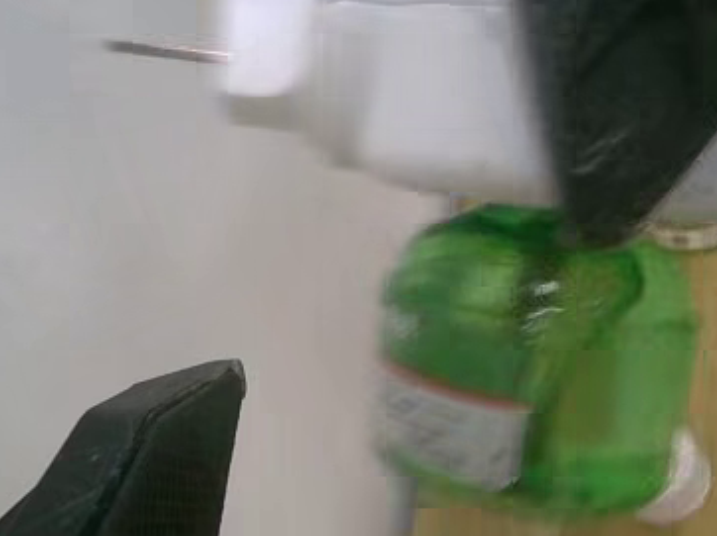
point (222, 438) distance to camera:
3.8 inches.
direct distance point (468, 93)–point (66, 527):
2.1 inches.
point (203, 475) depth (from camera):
3.4 inches.
